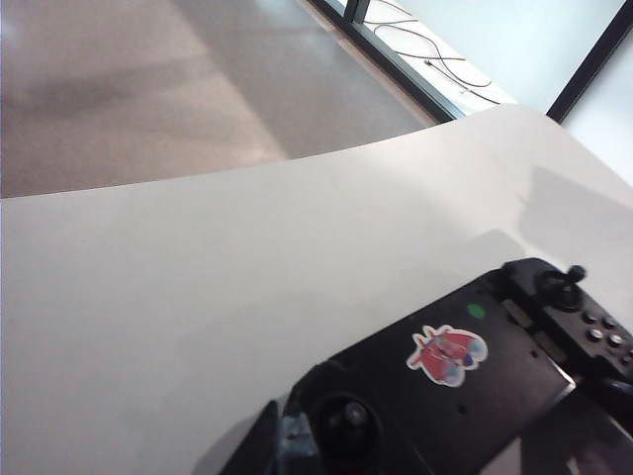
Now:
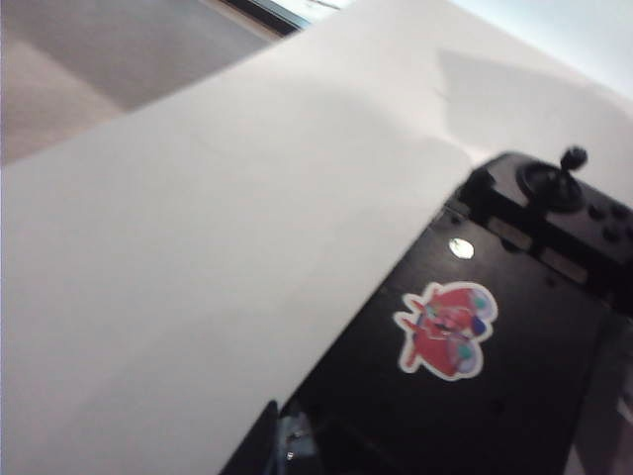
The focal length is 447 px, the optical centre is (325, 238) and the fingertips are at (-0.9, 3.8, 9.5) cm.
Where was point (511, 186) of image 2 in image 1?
[528, 281]
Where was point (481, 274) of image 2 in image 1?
[483, 331]
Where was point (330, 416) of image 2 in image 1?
[357, 365]
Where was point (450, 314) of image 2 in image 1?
[451, 347]
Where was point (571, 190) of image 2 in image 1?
[573, 296]
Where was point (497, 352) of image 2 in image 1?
[475, 380]
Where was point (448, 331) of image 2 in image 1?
[446, 355]
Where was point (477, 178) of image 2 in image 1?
[505, 268]
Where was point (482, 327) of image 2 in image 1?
[470, 362]
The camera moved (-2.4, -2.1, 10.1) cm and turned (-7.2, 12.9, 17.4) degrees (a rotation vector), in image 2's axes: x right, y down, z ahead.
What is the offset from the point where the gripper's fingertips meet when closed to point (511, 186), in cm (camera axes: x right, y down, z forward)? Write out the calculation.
Same point in image 1: (528, 281)
Lens distortion: small
Without the rotation = (528, 281) rotated by (7.2, -12.9, -17.4) degrees = (413, 180)
Parallax in x = 413 − 511 = -98 px
Pixels from centre = 413 − 325 = 88 px
Depth = (focal length × move right − pixels from centre × move ahead) ÷ parallax = (447 × (-2.4) − 88 × 10.1) ÷ (-98) = (-1072.8 − 888.8) ÷ (-98) = -1961.6 ÷ (-98) = 20.0 cm
Right of the camera = (x − centre x) × depth ÷ focal length = (511 − 325) × 20.0 ÷ 447 = 8.3 cm
Down from the camera = (y − centre y) × depth ÷ focal length = (186 − 238) × 20.0 ÷ 447 = -2.3 cm
Offset = (right, down, depth) − fingertips = (8.3, -2.3, 20.0) − (-0.9, 3.8, 9.5) = (9.2, -6.1, 10.5) cm
Between the fingers? no
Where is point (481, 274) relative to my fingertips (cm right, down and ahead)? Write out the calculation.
Same point in image 1: (483, 331)
Lens distortion: small
Without the rotation = (483, 331) rotated by (7.2, -12.9, -17.4) degrees = (387, 238)
Parallax in x = 387 − 481 = -94 px
Pixels from centre = 387 − 325 = 62 px
Depth = (focal length × move right − pixels from centre × move ahead) ÷ parallax = (447 × (-2.4) − 62 × 10.1) ÷ (-94) = (-1072.8 − 626.2) ÷ (-94) = -1699 ÷ (-94) = 18.1 cm
Right of the camera = (x − centre x) × depth ÷ focal length = (481 − 325) × 18.1 ÷ 447 = 6.3 cm
Down from the camera = (y − centre y) × depth ÷ focal length = (274 − 238) × 18.1 ÷ 447 = 1.5 cm
Offset = (right, down, depth) − fingertips = (6.3, 1.5, 18.1) − (-0.9, 3.8, 9.5) = (7.2, -2.3, 8.6) cm
Between the fingers? no
